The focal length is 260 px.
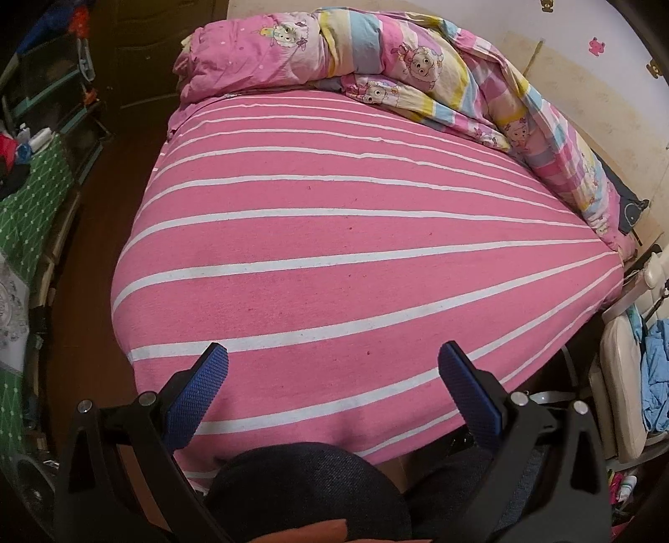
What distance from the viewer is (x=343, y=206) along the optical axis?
0.990 ft

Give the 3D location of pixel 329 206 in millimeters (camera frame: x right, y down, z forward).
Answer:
(-3, -77, 297)

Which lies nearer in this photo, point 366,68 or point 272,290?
point 272,290

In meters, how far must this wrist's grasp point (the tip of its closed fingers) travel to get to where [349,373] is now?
0.098

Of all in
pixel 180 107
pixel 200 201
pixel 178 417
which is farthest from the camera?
pixel 180 107

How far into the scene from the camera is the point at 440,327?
0.811ft

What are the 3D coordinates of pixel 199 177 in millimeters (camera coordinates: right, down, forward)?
(-168, -120, 281)

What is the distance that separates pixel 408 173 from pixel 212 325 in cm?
36.0

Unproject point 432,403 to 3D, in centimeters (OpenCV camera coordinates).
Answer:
(10.4, 13.7, 22.8)

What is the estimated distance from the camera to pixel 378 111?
0.534 metres

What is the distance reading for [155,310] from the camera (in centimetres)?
19.1

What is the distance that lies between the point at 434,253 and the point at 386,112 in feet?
1.472

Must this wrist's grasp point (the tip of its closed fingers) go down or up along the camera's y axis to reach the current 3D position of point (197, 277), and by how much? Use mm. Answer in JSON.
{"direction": "up", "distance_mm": 30}

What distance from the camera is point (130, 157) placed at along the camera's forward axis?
1.049m

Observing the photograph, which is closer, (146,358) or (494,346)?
(146,358)

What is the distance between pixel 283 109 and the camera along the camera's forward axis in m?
0.436

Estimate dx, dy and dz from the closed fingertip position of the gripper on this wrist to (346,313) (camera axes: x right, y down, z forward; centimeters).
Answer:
(1.3, 0.2, 9.9)

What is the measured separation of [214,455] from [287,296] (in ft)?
0.517

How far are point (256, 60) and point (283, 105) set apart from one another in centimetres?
15.0

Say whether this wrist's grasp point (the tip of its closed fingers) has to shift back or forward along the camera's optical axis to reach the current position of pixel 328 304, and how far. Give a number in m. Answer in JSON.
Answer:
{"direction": "forward", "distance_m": 0.099}

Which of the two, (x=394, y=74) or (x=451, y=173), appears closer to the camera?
(x=451, y=173)

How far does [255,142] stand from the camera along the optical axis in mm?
344

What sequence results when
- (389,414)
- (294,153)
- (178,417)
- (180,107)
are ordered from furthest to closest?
(180,107), (294,153), (389,414), (178,417)

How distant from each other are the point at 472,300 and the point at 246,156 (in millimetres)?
347

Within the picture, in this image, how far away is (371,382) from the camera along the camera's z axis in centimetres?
21.4

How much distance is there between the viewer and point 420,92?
1.686 feet

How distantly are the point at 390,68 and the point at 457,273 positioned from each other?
536mm
